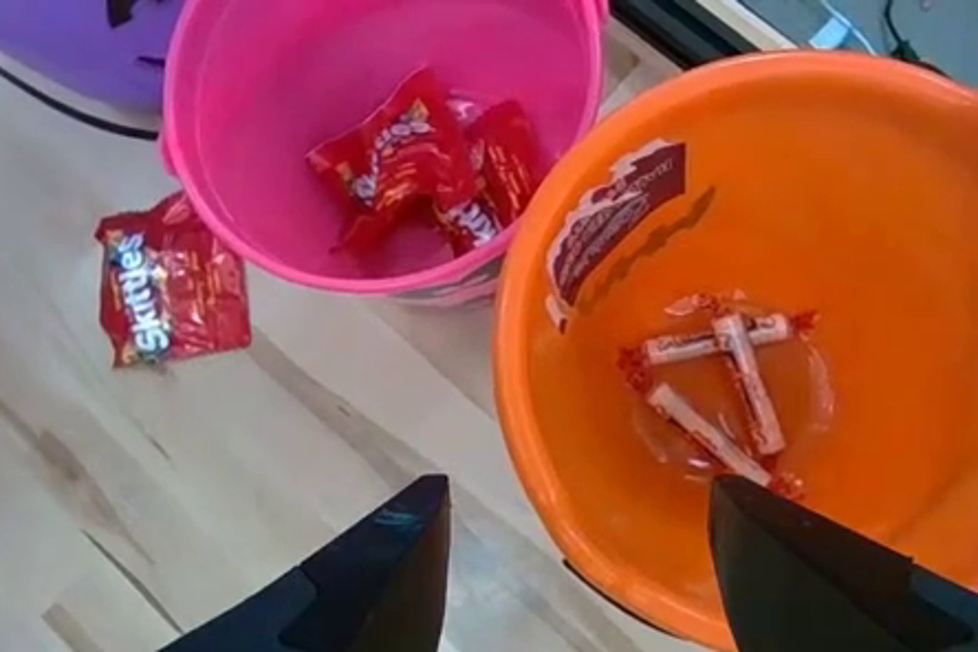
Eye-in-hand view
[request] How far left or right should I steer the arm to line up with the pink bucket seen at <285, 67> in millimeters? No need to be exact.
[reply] 109 millimeters left
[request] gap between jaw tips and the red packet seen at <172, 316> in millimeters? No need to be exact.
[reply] approx. 304 millimeters
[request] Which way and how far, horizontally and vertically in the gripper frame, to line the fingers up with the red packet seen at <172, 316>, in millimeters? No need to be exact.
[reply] 183 millimeters left / 31 millimeters down
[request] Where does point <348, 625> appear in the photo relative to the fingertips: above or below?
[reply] below
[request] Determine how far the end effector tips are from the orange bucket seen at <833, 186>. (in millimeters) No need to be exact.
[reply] approx. 177 millimeters
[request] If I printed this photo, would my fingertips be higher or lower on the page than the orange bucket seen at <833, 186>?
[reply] lower
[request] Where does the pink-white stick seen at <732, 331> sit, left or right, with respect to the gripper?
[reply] right
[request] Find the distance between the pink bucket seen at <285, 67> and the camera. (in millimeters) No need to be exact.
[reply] approx. 285 millimeters
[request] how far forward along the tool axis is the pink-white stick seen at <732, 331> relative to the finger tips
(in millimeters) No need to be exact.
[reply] approx. 195 millimeters
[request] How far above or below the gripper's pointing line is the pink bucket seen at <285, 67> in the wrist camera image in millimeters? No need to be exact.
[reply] 77 millimeters up
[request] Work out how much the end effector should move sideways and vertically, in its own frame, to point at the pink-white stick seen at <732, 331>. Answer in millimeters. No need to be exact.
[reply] 73 millimeters right / 26 millimeters down
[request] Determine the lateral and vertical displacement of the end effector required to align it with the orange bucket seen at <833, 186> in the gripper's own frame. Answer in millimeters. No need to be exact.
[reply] 88 millimeters right / 37 millimeters up
